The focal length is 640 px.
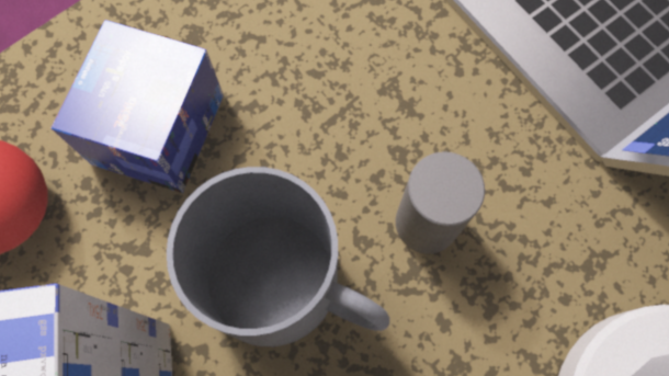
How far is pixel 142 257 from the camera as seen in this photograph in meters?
0.426

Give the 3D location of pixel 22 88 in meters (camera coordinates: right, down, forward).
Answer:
(-0.223, -0.071, 0.461)

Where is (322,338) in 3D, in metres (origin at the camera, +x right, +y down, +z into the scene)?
(-0.007, 0.096, 0.411)

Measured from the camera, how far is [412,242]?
41.0 cm

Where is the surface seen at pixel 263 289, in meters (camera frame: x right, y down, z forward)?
(-0.046, 0.066, 0.415)

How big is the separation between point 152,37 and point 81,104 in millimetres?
60

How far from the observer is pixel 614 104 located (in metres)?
0.445

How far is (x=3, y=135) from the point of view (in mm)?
451

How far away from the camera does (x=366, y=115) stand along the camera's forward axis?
0.455 m

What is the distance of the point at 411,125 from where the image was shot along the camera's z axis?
0.453 metres

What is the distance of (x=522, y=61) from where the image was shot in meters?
0.454

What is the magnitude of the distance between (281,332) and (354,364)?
0.093m

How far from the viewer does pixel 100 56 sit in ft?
1.294

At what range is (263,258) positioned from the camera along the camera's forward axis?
421 millimetres
